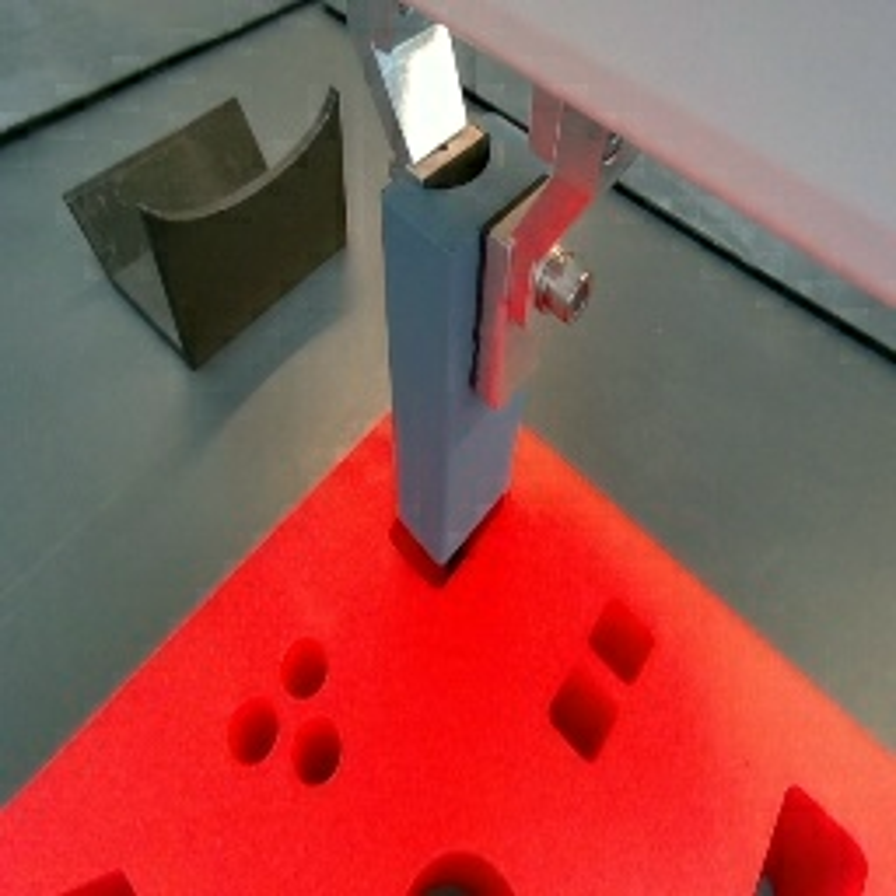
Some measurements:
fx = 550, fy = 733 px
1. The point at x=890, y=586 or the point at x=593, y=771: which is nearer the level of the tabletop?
It's the point at x=890, y=586.
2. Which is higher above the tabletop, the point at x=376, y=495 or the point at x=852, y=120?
The point at x=852, y=120 is higher.
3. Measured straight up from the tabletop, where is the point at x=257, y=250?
It's 3.1 centimeters up.
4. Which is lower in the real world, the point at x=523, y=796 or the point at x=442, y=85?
The point at x=523, y=796 is lower.
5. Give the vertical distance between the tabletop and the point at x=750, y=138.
Its height is 19.2 centimeters.
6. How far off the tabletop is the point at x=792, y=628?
It's 0.0 centimeters up.
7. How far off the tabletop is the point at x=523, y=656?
It's 5.0 centimeters up.
